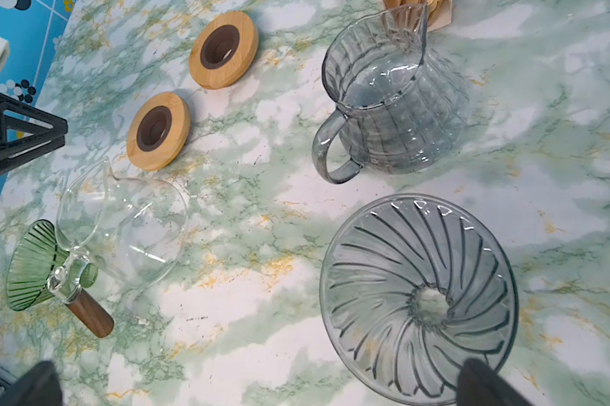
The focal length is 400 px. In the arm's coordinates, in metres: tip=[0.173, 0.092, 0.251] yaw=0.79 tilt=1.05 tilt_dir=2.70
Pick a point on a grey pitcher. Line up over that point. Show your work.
Grey pitcher: at (390, 117)
Where the gripper would land: (431, 378)
Error right in the picture ≈ 0.016 m (measured parallel to the ground, though from here the point appears left of the landing spot)
Error up in the picture ≈ 0.153 m
Picture right, in the arm's axes = (cos(yaw), sin(yaw)) = (cos(0.79), sin(0.79)) = (0.704, 0.710)
Picture up, in the arm's axes = (-sin(yaw), cos(yaw)) = (-0.710, 0.704)
Move = error right × picture right + error up × picture up = 0.016 × (0.704, 0.710) + 0.153 × (-0.710, 0.704) = (-0.097, 0.119) m
New position = tip + move = (0.173, 0.092) + (-0.097, 0.119) = (0.076, 0.211) m
Distance to move = √((-0.097)² + 0.119²) = 0.154 m
Lined up before the move (within 0.02 m)? 0.154 ≥ 0.02, so no
